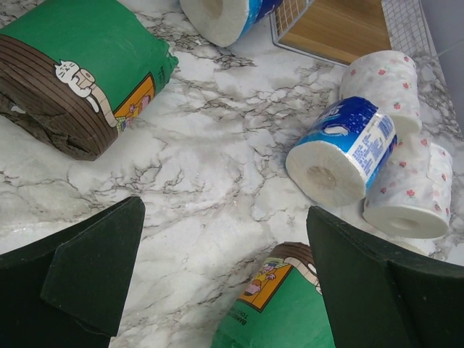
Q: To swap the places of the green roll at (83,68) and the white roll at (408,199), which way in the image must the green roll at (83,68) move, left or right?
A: right
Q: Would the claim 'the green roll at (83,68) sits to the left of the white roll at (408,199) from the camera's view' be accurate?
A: yes
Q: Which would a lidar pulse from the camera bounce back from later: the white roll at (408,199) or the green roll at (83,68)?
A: the white roll
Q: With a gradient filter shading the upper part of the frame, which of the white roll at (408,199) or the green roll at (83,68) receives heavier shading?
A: the green roll
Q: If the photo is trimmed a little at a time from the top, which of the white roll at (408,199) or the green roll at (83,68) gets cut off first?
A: the green roll
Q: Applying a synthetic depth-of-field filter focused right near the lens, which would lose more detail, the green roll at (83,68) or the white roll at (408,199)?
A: the white roll
